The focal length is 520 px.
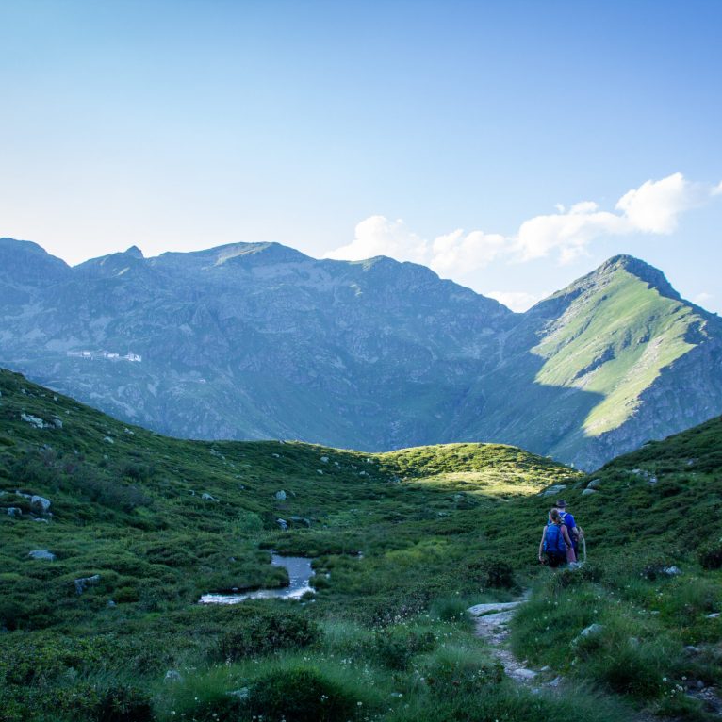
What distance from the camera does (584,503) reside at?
3287 centimetres

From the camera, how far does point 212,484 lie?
51615 millimetres

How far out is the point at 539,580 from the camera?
63.4 ft

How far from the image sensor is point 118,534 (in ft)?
99.1

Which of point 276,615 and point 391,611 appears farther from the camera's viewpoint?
point 391,611

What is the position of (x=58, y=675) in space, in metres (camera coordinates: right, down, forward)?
(-5.98, 6.23, 10.27)

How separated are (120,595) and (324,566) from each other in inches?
520

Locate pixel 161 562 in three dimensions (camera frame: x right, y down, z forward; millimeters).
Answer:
(-10279, 10398, 26757)

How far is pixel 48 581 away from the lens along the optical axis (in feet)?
69.0

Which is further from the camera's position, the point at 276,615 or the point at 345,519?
the point at 345,519

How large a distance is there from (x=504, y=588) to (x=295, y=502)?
123 feet

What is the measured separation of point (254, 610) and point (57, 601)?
736cm

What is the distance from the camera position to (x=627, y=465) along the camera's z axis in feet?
141

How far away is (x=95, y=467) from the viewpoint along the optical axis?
1608 inches

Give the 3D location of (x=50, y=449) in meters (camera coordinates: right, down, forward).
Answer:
(-23.52, 6.71, 39.31)

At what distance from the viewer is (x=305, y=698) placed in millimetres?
8527

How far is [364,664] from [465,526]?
31461 mm

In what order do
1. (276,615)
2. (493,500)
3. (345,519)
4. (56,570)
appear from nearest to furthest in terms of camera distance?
1. (276,615)
2. (56,570)
3. (345,519)
4. (493,500)

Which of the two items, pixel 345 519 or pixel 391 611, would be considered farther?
pixel 345 519

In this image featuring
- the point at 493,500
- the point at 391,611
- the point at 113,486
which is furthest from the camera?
the point at 493,500

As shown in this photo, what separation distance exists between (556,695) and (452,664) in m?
2.03

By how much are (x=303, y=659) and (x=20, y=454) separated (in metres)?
34.0

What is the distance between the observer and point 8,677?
9.82 meters
